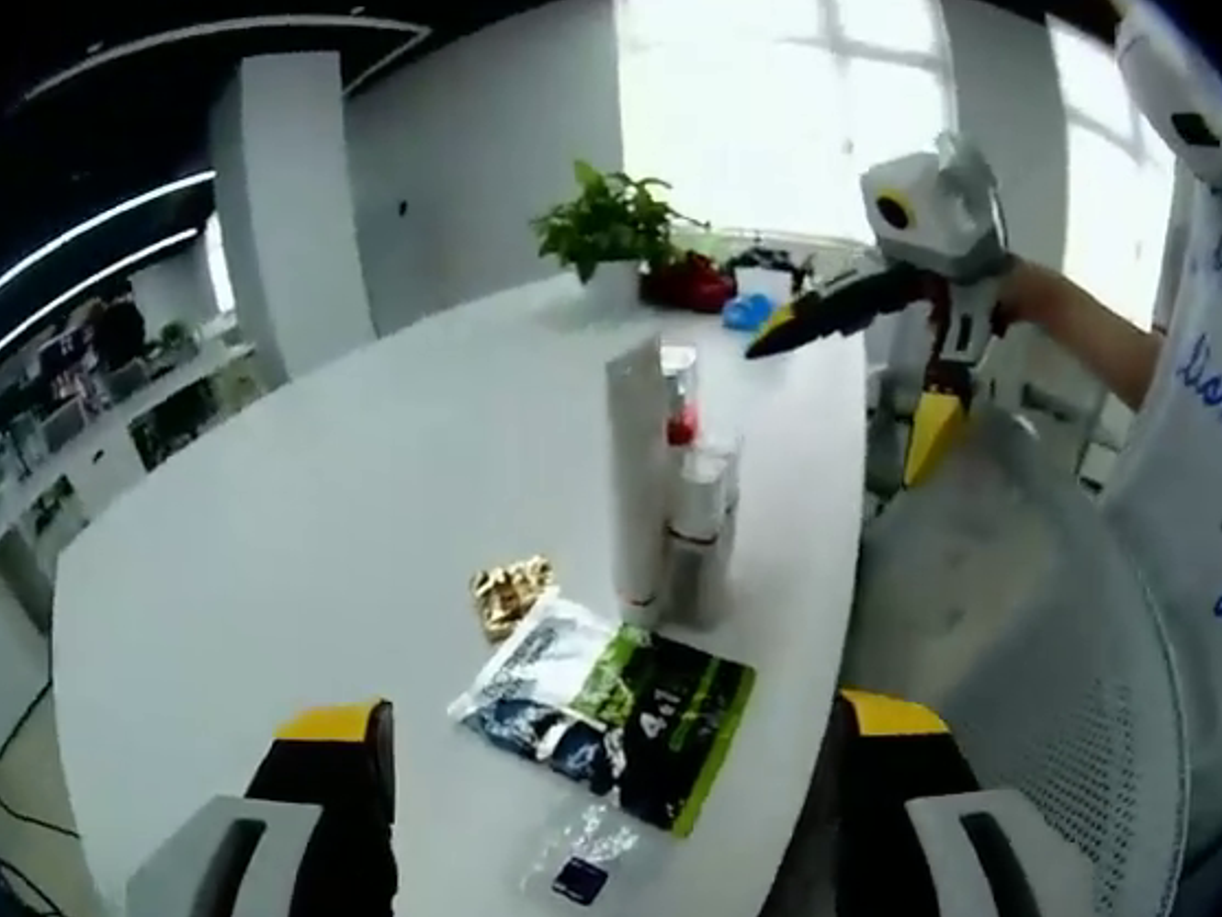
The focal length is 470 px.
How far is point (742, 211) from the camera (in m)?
1.883
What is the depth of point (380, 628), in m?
0.318
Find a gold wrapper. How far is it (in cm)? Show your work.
Position in the image: (505, 591)
Opposite edges: (476, 610), (542, 591)
Size in pixels = sqrt((542 - 476)**2 + (610 - 591)**2) = 69 px
Actual size ~ 5.1 cm
Depth = focal length * actual size / size in pixels = 470 * 5.1 / 69 = 34.7 cm
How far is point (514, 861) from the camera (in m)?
0.183
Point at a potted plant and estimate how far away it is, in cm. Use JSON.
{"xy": [604, 233], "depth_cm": 88.6}
